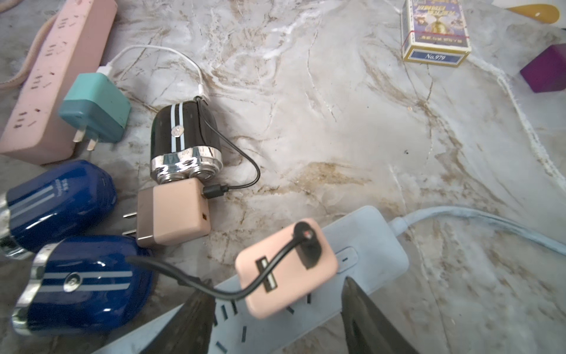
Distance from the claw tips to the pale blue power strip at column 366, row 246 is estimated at 6.4 centimetres.
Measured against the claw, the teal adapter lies left.
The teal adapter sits 16.9 centimetres from the camera.
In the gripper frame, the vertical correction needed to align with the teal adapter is 6.2 centimetres up.
